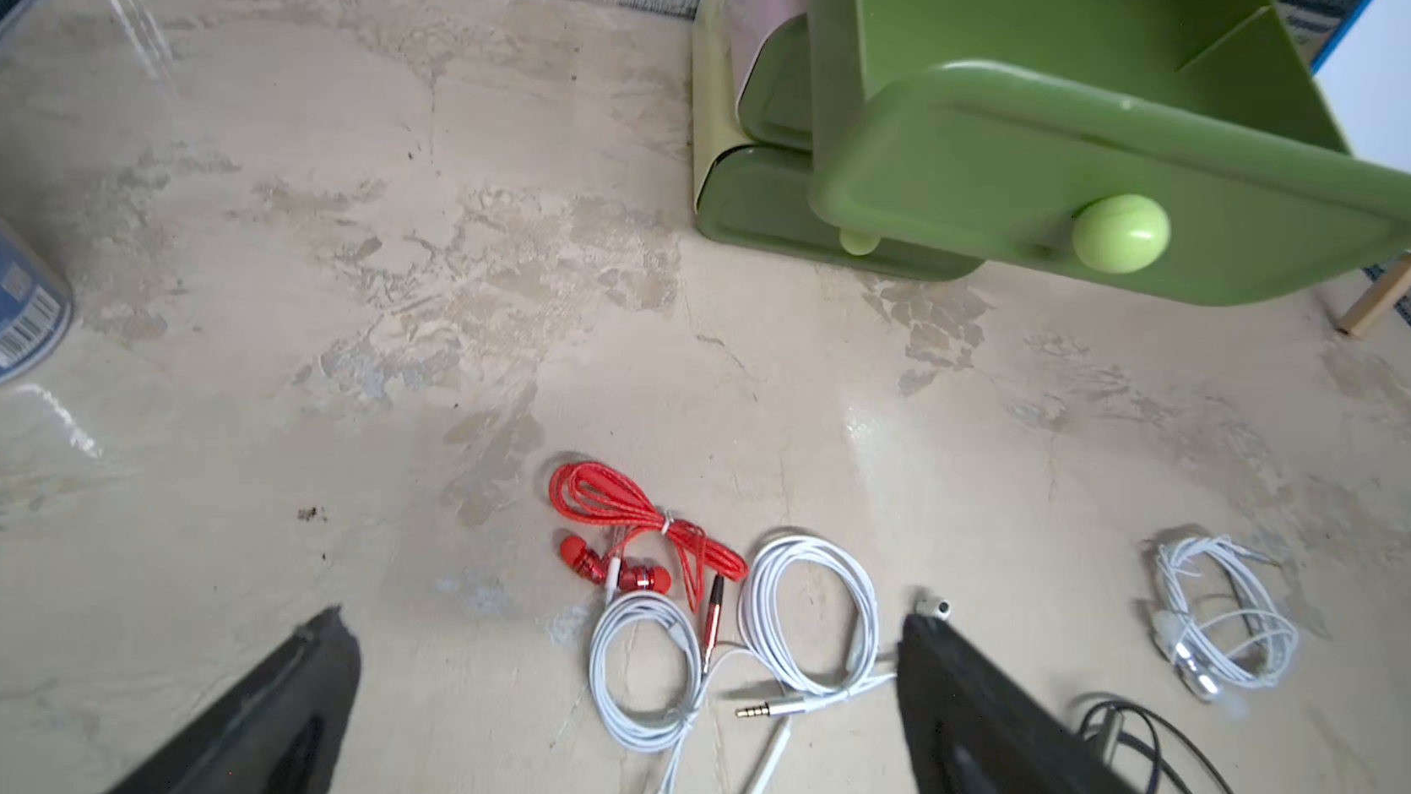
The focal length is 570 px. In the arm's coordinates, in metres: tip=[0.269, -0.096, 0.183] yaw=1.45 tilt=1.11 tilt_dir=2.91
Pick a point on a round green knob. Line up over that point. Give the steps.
Round green knob: at (1122, 228)
Going straight down, the gripper lands at: (542, 715)
Offset right in the picture ≈ 0.153 m
Offset up in the picture ≈ 0.109 m
Picture right, in the arm's axes = (cos(yaw), sin(yaw)) = (cos(1.45), sin(1.45)) = (0.121, 0.993)
Picture up, in the arm's axes = (-sin(yaw), cos(yaw)) = (-0.993, 0.121)
Move = offset right × picture right + offset up × picture up = 0.153 × (0.121, 0.993) + 0.109 × (-0.993, 0.121) = (-0.090, 0.165) m
Target = tip + move = (0.269, -0.096) + (-0.090, 0.165) = (0.179, 0.069) m
Length of the move = √((-0.090)² + 0.165²) = 0.188 m
Lined up before the move (within 0.02 m)? 0.188 ≥ 0.02, so no
